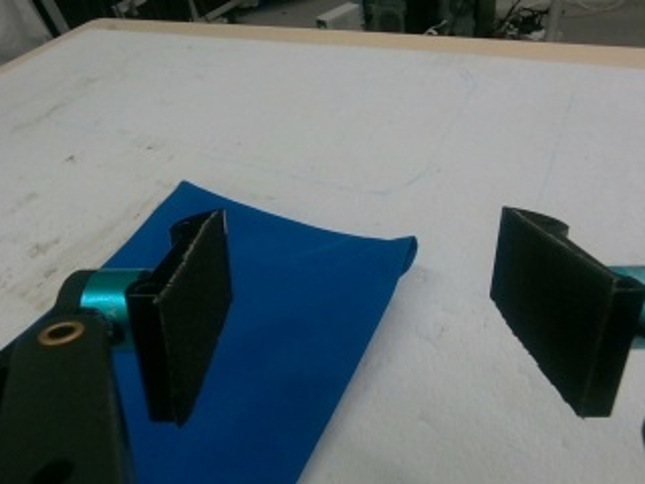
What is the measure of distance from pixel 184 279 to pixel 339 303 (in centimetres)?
14.6

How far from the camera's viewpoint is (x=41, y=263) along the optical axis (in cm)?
28.8

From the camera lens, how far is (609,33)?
5.217ft

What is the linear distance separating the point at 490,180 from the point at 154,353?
247 mm

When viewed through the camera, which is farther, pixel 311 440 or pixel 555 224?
pixel 311 440

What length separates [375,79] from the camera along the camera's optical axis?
15.30 inches

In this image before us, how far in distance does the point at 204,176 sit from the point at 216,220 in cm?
23.3

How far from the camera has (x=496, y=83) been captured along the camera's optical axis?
0.353 meters

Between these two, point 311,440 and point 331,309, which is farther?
point 331,309

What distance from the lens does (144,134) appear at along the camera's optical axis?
388 millimetres

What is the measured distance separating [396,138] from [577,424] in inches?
8.53

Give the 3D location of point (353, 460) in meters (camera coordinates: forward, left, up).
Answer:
(0.175, -0.012, -0.088)

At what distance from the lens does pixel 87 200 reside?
331 mm

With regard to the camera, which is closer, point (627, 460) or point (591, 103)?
point (627, 460)

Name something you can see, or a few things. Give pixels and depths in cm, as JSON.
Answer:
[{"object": "cloth", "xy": [295, 311], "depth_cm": 22.3}]

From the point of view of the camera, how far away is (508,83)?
1.150ft

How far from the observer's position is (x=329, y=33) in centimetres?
47.8

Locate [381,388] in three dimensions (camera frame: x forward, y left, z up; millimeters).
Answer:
(194, -26, -65)
